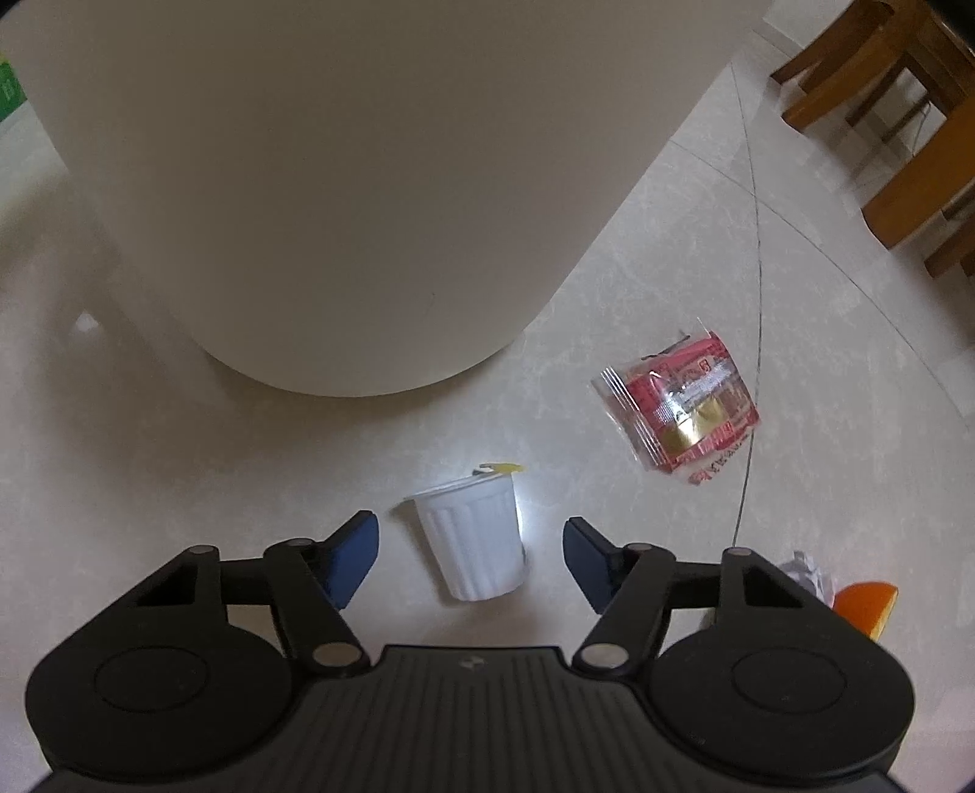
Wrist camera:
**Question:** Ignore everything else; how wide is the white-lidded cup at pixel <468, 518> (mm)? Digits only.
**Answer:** 35

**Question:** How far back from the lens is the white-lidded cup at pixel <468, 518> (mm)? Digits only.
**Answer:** 167

